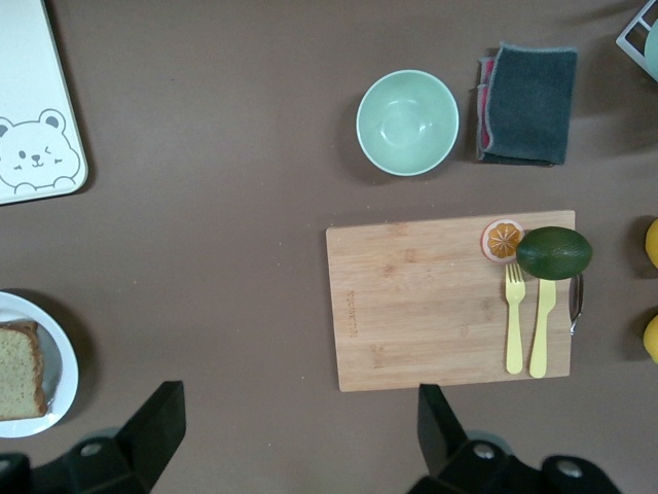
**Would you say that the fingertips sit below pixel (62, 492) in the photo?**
No.

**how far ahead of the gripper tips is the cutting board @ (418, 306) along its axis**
38.0 cm along the approach axis.

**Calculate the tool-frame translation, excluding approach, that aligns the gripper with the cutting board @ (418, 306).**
In the gripper's own frame, pointing the fingers straight at the cutting board @ (418, 306) calls for a shift of 13.5 cm to the right and 6.4 cm down.

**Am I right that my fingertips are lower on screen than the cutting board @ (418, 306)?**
Yes.

